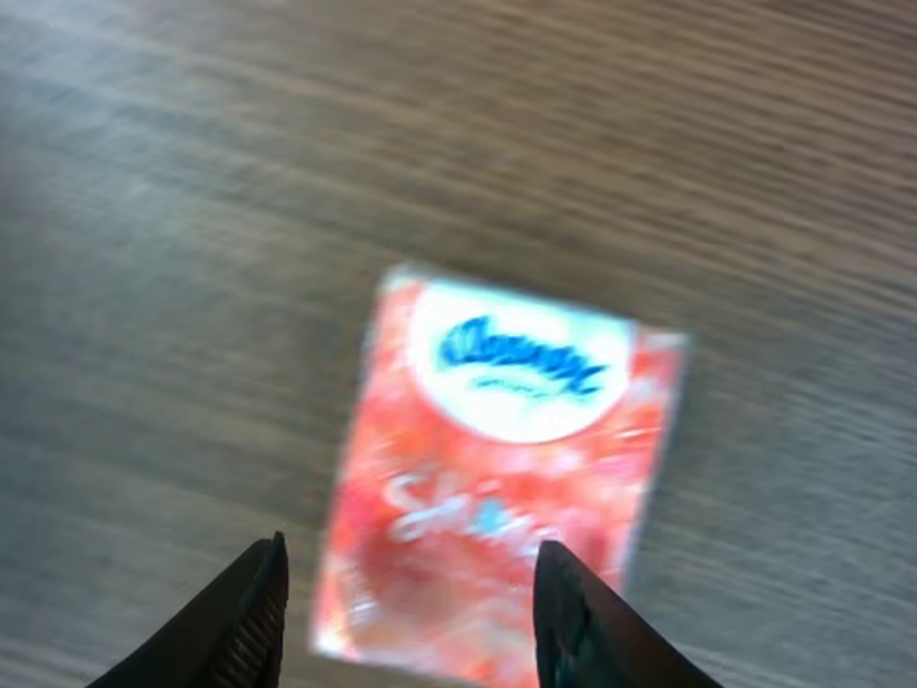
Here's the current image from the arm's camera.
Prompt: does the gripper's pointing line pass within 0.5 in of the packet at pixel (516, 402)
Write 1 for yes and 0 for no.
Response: 0

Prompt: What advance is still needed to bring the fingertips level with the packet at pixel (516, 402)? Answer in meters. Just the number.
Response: 0.023

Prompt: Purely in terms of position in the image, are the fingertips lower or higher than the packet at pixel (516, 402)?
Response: lower

